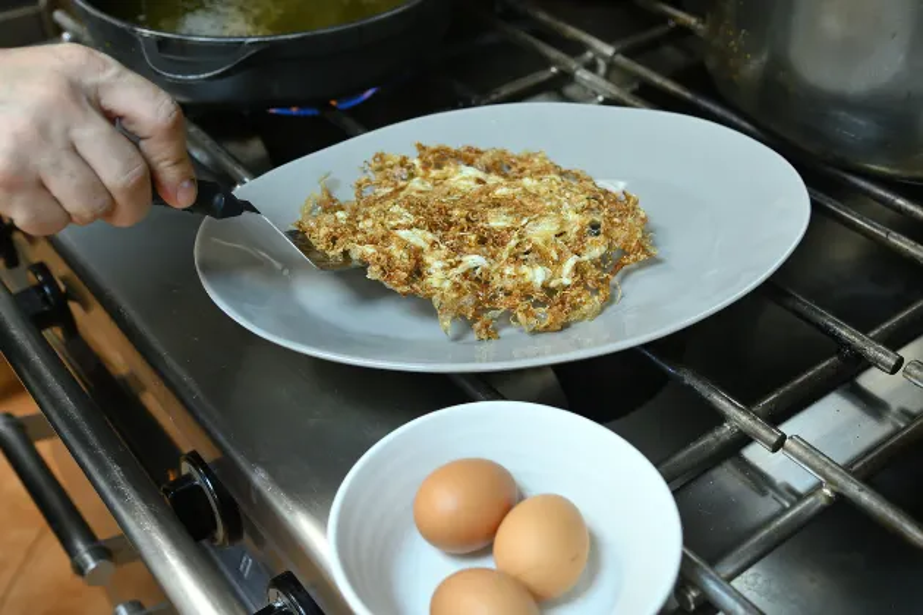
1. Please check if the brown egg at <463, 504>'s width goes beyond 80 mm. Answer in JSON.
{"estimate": false}
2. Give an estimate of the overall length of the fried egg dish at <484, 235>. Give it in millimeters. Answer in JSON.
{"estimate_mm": 209}
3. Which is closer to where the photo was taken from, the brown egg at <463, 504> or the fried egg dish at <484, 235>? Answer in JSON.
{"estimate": "brown egg"}
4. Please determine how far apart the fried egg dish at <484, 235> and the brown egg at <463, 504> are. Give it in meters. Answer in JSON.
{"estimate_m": 0.23}
